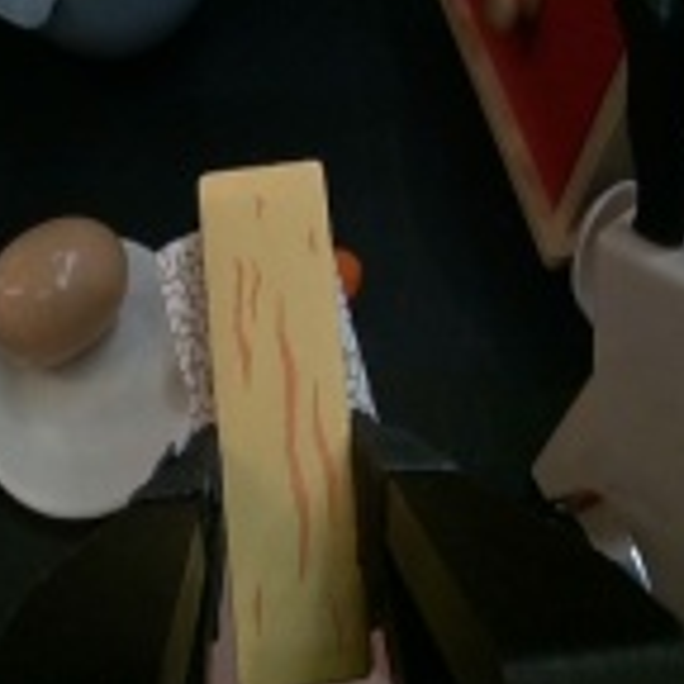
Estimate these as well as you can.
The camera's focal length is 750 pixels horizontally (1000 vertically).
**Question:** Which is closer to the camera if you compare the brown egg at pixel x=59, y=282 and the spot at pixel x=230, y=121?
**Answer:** brown egg at pixel x=59, y=282

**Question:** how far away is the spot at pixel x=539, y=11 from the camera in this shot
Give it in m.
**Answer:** 0.349

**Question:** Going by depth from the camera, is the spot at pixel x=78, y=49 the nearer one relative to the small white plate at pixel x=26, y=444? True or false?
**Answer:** False

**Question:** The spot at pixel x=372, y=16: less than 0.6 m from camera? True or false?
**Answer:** True

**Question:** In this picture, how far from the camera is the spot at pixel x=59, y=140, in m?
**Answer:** 0.350

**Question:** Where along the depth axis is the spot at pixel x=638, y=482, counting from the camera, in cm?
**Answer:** 25.7

